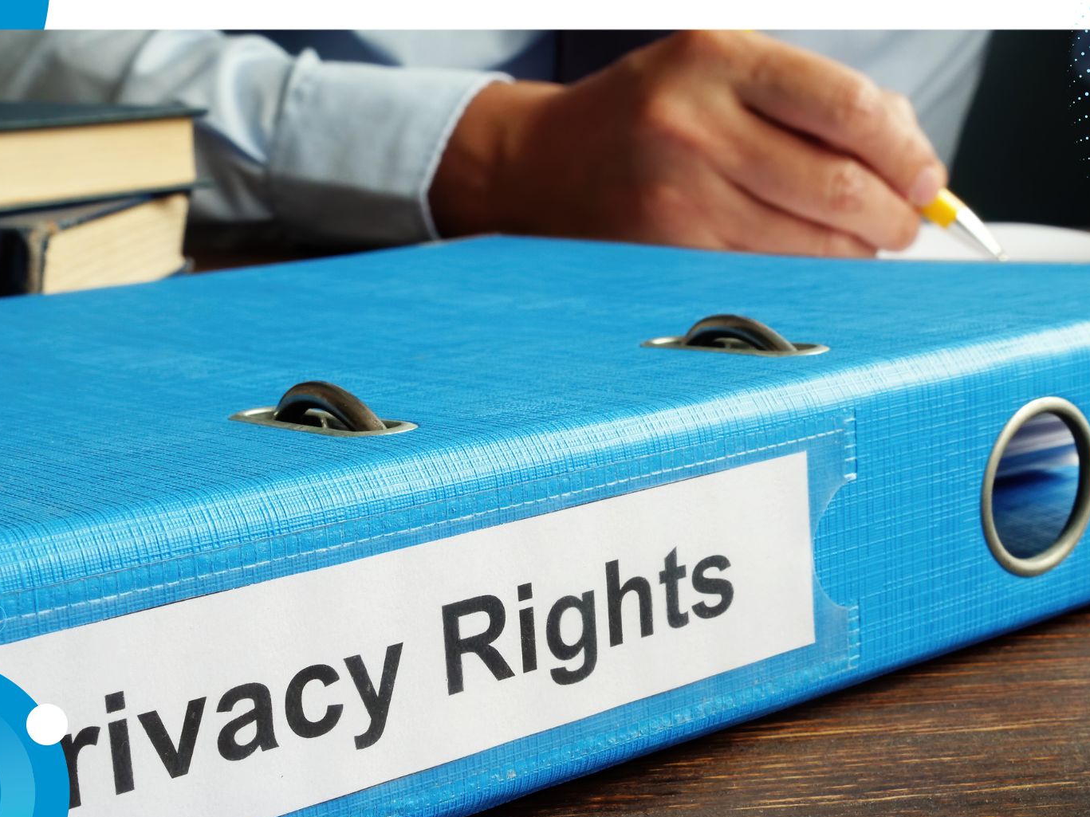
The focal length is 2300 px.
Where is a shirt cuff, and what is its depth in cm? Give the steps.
Pixel: (364, 149)
Opposite edges: (282, 222), (454, 69)
Size in the image = sqrt((454 - 282)^2 + (222 - 69)^2) = 230 px
Actual size ≈ 9.2 cm
Depth = focal length * actual size / size in the image = 2300 * 9.2 / 230 = 92.0 cm
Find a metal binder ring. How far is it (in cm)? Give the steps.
Pixel: (321, 412)
Opposite edges: (231, 415), (414, 423)
Size in the image = sqrt((414 - 231)^2 + (423 - 415)^2) = 183 px
Actual size ≈ 2.8 cm
Depth = focal length * actual size / size in the image = 2300 * 2.8 / 183 = 35.2 cm
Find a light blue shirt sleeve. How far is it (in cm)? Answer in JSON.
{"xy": [249, 123], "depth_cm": 95.9}
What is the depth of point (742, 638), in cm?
36.0
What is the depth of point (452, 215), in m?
0.903
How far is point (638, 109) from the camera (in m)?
0.797
